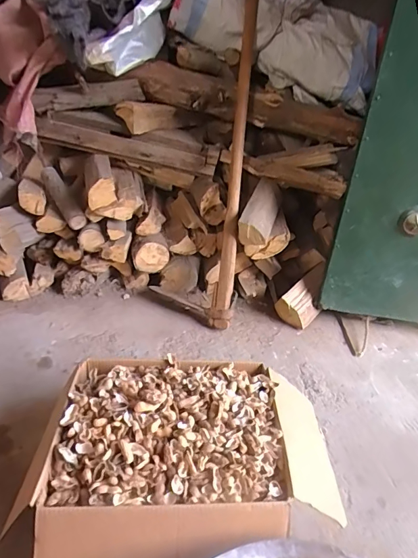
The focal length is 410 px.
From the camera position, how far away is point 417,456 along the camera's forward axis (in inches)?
31.40

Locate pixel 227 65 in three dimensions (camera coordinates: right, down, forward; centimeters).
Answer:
(5.2, -55.1, 107.7)

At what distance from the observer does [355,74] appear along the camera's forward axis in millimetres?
1080

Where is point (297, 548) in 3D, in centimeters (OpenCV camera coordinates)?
(11.6, 35.2, 51.6)

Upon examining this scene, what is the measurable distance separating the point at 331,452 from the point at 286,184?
724mm

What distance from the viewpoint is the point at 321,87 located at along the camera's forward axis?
1.105 metres

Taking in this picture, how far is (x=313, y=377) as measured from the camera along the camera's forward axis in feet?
3.182

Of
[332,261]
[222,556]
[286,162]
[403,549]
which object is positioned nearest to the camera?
[222,556]

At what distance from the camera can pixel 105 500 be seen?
0.550 metres

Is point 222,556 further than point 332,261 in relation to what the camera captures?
No

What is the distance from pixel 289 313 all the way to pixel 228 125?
599 millimetres

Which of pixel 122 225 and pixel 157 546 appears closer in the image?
pixel 157 546

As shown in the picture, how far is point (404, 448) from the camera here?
815 millimetres

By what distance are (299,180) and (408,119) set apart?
350 millimetres

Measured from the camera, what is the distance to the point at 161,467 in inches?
22.59

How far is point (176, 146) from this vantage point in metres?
1.131

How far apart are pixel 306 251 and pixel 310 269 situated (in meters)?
0.059

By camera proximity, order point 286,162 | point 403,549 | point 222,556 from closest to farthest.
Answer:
point 222,556 < point 403,549 < point 286,162

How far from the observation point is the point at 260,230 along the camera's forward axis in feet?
3.338

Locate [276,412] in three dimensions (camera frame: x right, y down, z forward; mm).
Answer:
(117, 228, 684)

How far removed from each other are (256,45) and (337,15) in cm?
23.2

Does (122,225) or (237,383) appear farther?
(122,225)

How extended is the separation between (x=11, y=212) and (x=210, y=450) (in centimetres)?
82.5
